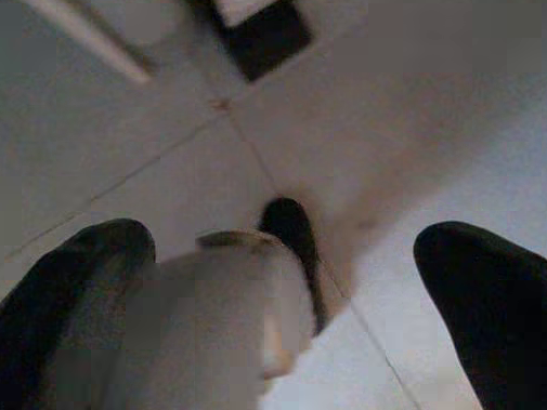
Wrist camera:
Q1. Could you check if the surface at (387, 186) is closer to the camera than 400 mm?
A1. No

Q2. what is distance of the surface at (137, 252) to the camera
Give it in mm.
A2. 94

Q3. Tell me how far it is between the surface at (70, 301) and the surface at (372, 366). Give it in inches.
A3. 24.0

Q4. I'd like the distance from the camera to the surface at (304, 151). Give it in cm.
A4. 60.6

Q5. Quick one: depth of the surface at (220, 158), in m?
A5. 0.616

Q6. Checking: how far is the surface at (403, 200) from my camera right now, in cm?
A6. 60.0

